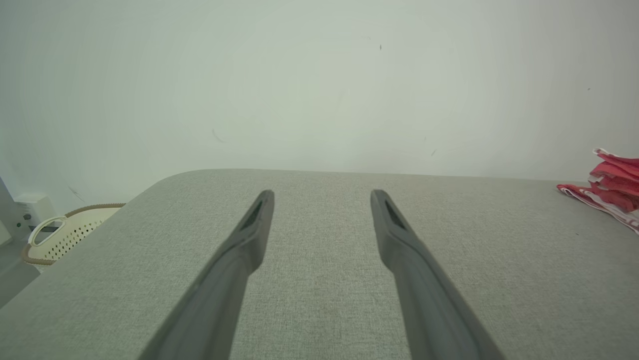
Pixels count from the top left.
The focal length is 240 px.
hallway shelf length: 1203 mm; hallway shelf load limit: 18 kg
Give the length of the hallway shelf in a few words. 1203 mm
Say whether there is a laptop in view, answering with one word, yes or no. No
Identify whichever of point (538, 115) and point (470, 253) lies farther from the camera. Point (538, 115).
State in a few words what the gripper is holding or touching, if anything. Nothing; it is empty
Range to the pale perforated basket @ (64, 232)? ~59.4 cm.
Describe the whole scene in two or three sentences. Two dark gripper fingers reach out over a wide, mostly empty grey surface with a plain pale wall behind it. A folded red and white cloth item lies at the right edge. A cream perforated basket with a brown rim is partly visible beyond the surface on the left.
